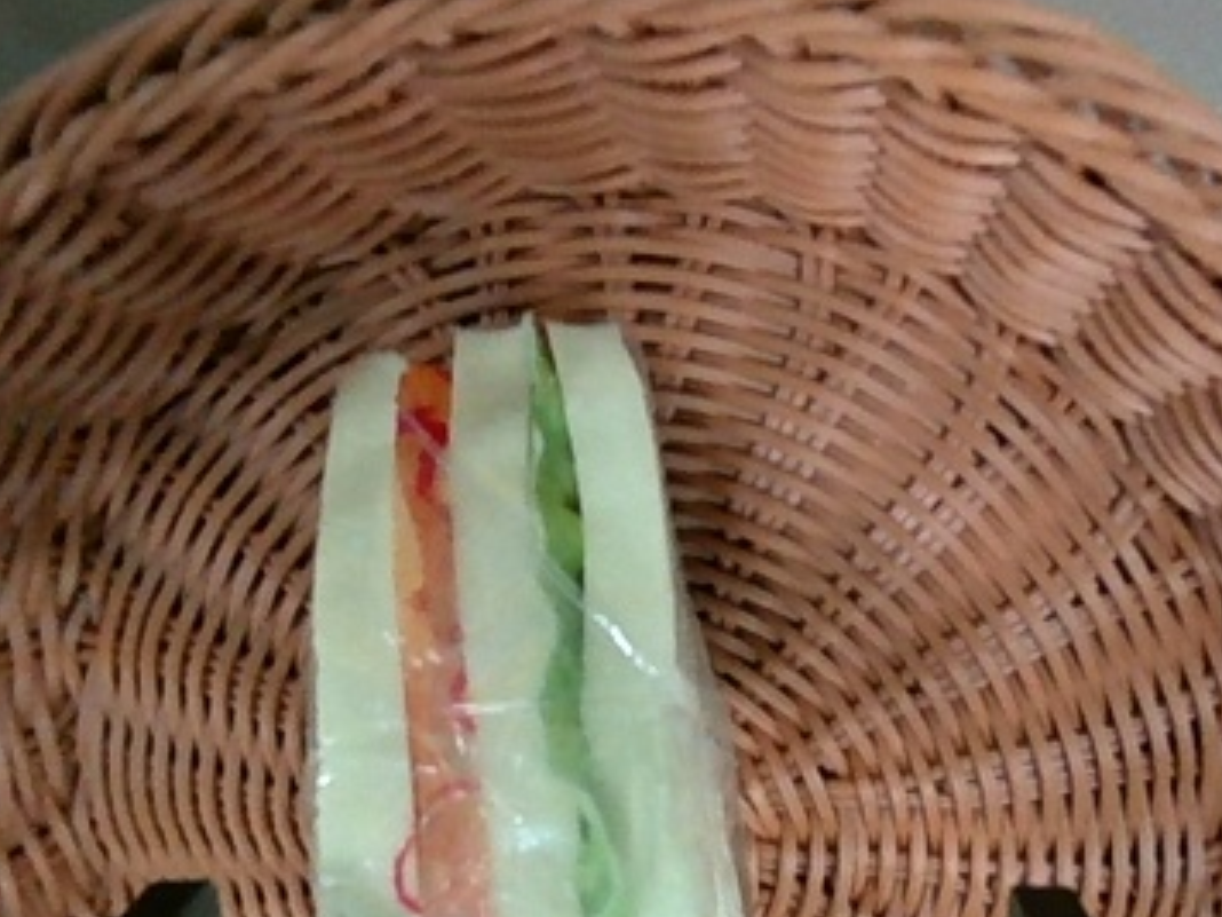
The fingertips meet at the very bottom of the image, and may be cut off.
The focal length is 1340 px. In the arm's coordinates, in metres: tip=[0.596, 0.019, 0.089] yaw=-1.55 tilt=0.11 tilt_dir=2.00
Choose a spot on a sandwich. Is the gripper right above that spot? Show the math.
Sandwich: at (526, 805)
Where the gripper would land: (624, 904)
Gap right in the image ≈ -0.013 m
Gap up in the image ≈ 0.011 m
Image right, in the arm's axes = (cos(yaw), sin(yaw)) = (cos(-1.55), sin(-1.55)) = (0.021, -1.000)
Image up, in the arm's axes = (-sin(yaw), cos(yaw)) = (1.000, 0.021)
Move = gap right · image right + gap up · image up = -0.013 · (0.021, -1.000) + 0.011 · (1.000, 0.021) = (0.011, 0.013) m
New position = tip + move = (0.596, 0.019) + (0.011, 0.013) = (0.607, 0.032) m
Length of the move = √(0.011² + 0.013²) = 0.017 m
Lined up (within 0.02 m)? 0.017 < 0.02, so yes
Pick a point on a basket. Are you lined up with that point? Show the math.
Basket: at (1127, 496)
Where the gripper would land: (624, 904)
Gap right in the image ≈ 0.072 m
Gap up in the image ≈ 0.036 m
Image right, in the arm's axes = (cos(yaw), sin(yaw)) = (cos(-1.55), sin(-1.55)) = (0.021, -1.000)
Image up, in the arm's axes = (-sin(yaw), cos(yaw)) = (1.000, 0.021)
Move = gap right · image right + gap up · image up = 0.072 · (0.021, -1.000) + 0.036 · (1.000, 0.021) = (0.038, -0.071) m
New position = tip + move = (0.596, 0.019) + (0.038, -0.071) = (0.634, -0.052) m
Length of the move = √(0.038² + (-0.071)²) = 0.081 m
Lined up (within 0.02 m)? 0.081 ≥ 0.02, so no
